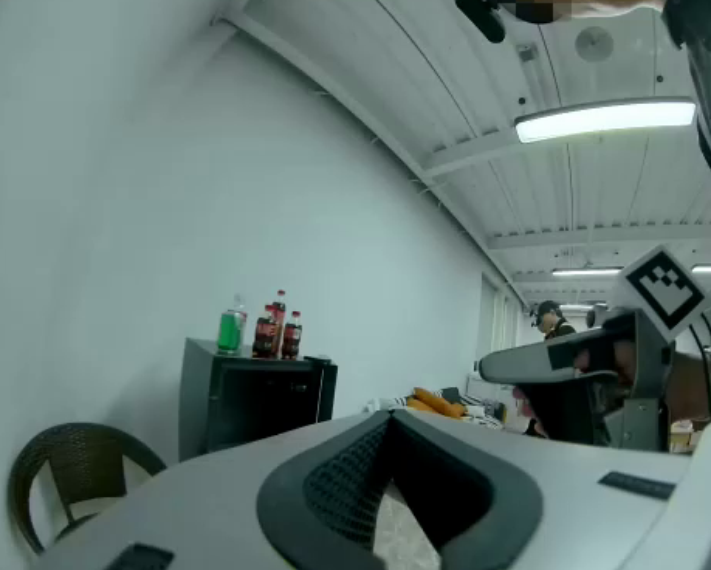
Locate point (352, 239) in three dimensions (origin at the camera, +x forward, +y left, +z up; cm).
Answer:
(170.4, 2.5, 33.6)

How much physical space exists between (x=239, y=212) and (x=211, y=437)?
105.0cm

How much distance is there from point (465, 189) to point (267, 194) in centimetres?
219.6

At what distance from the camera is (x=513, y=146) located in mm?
1444

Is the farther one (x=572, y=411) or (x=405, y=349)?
(x=405, y=349)

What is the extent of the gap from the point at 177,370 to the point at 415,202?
232.1 cm

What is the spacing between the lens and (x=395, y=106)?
163.1 cm

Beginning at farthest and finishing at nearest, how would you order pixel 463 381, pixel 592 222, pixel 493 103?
pixel 463 381, pixel 592 222, pixel 493 103

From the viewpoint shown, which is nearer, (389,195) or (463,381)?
(389,195)

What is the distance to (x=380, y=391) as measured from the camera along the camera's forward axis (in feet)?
6.01

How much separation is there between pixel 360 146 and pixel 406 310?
148.3 centimetres

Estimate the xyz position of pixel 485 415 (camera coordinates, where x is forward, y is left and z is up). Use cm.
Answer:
(216.8, -144.2, -149.1)

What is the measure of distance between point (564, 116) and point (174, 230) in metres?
2.15

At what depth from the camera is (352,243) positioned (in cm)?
170.2

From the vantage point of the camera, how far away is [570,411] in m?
0.10

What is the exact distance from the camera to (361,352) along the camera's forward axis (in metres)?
1.72

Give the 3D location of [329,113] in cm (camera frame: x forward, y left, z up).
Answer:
(156.4, 22.6, 129.2)

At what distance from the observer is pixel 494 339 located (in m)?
4.13

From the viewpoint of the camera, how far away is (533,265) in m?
3.79

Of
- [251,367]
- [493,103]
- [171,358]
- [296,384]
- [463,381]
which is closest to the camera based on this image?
[251,367]

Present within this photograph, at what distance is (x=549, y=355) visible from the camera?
12.7 cm

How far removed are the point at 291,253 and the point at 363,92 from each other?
1.35 metres

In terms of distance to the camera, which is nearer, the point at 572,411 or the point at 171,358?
the point at 572,411
